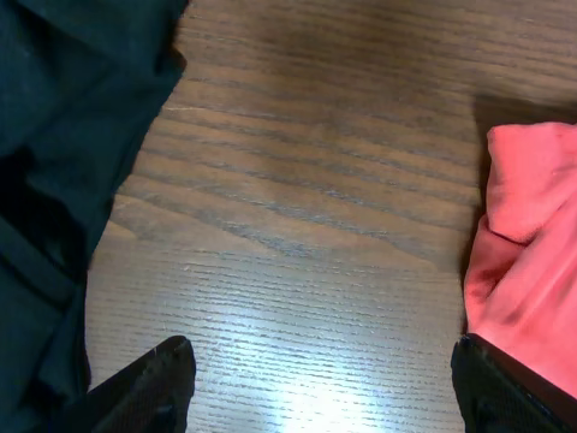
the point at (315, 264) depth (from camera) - 210 mm
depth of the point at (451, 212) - 203 mm
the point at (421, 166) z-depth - 202 mm
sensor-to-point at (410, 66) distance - 197 mm
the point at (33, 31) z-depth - 194 mm
